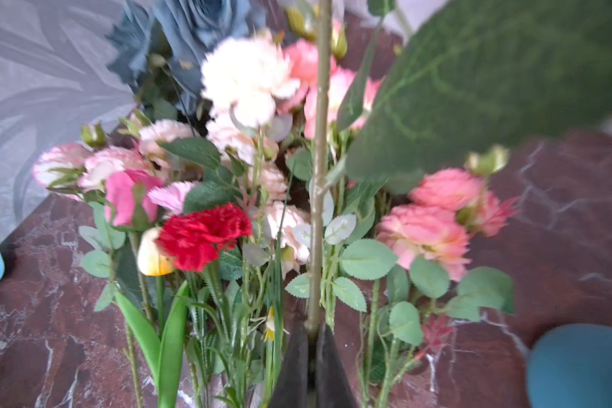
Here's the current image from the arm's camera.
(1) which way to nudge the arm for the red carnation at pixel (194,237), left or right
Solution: Left
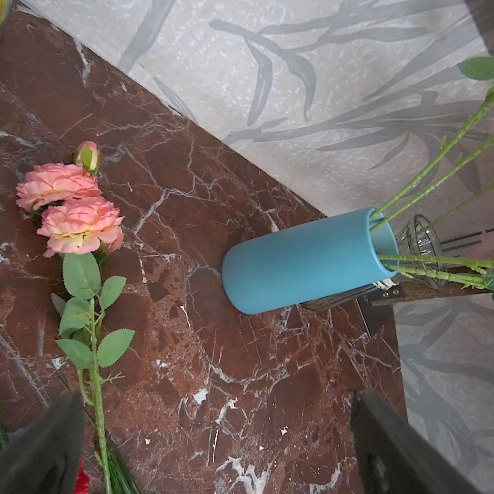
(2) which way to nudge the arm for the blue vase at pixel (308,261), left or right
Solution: Right
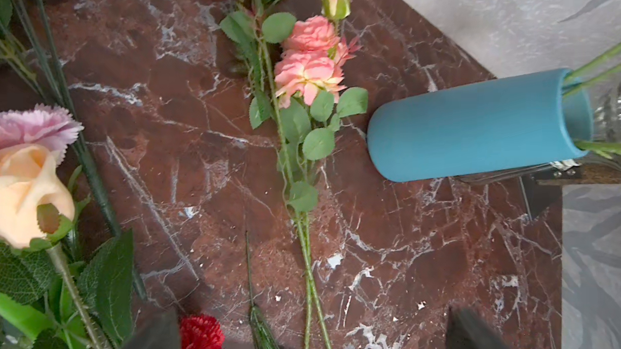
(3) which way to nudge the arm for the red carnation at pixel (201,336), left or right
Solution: Left
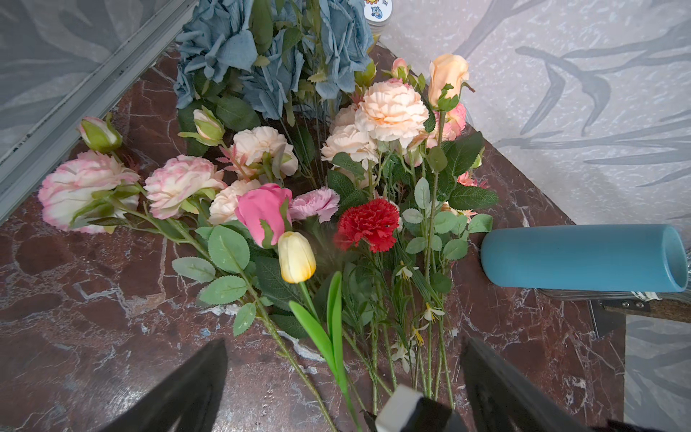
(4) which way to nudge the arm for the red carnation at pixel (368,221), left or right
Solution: Right
